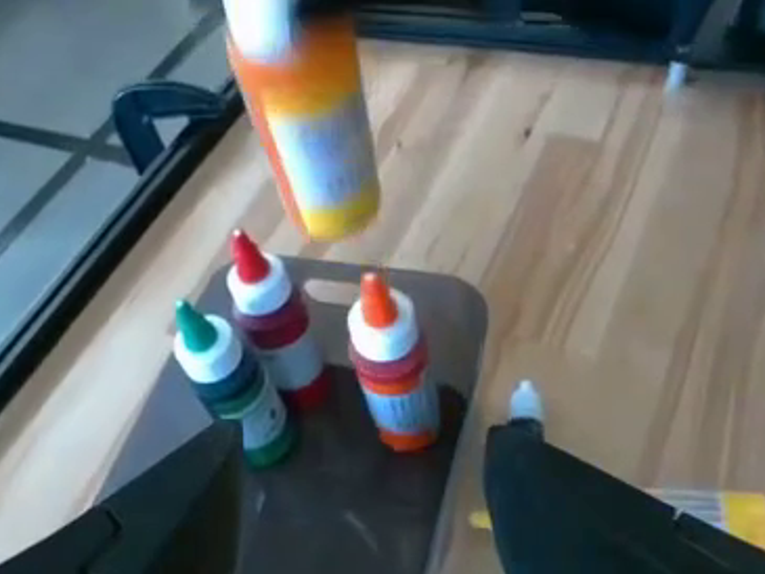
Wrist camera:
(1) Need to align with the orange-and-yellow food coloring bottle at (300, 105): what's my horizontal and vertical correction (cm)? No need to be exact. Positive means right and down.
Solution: -1, -5
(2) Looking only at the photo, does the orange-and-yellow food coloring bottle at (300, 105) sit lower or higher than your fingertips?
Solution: higher
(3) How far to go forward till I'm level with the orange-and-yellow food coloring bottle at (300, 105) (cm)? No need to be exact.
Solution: 9
